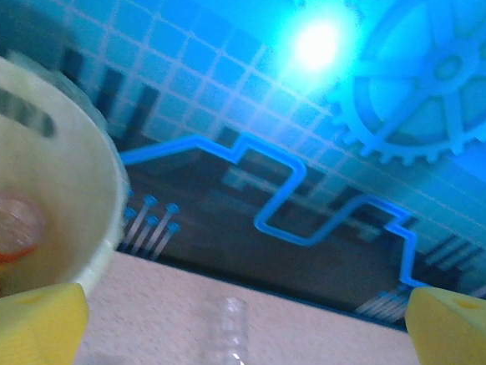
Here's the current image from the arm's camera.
> Horizontal alignment with the bottle seen at (2,210) requires moving which way, left or right?
left
> what's the forward distance to the bottle seen at (2,210) from the fingertips along the gripper's pointing direction
Measure in millimetres. A rough figure will do. Digits only.
174
